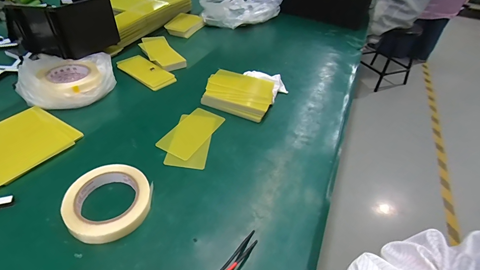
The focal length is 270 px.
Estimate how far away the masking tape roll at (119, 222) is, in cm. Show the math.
Edge pixels: (61, 204), (151, 204)
Real size: about 12.6 cm
Size in pixels = 151 - 61 = 90 px
Depth = focal length * real size / size in pixels = 270 * 12.6 / 90 = 37.8 cm
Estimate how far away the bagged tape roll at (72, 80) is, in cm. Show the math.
Edge pixels: (16, 82), (116, 82)
Real size: about 21.3 cm
Size in pixels = 116 - 16 = 100 px
Depth = focal length * real size / size in pixels = 270 * 21.3 / 100 = 57.5 cm
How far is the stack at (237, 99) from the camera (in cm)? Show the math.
Edge pixels: (207, 82), (272, 103)
Real size: about 15.3 cm
Size in pixels = sqrt((272 - 207)^2 + (103 - 82)^2) = 68 px
Depth = focal length * real size / size in pixels = 270 * 15.3 / 68 = 60.8 cm
